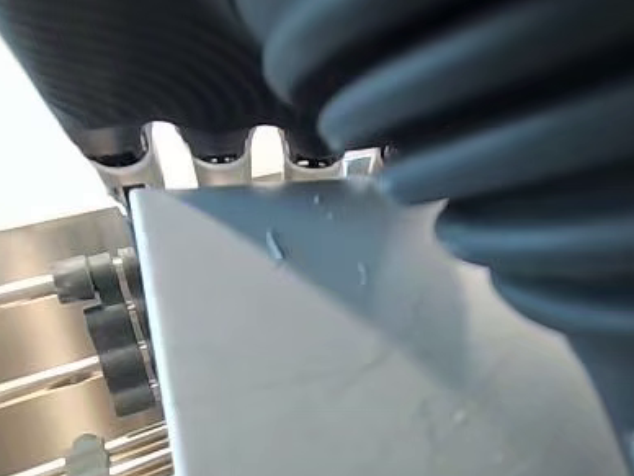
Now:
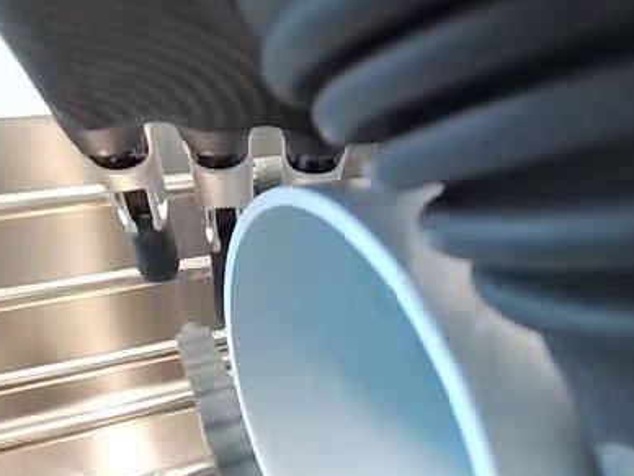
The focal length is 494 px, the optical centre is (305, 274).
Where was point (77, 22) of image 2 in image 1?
on the gripper
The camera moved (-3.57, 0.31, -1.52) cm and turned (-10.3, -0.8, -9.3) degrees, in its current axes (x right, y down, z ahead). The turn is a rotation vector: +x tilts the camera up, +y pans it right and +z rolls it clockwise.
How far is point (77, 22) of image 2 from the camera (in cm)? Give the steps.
In image 1: it moves with the camera, so can't triangulate
Estimated depth ≈ 7.2 cm
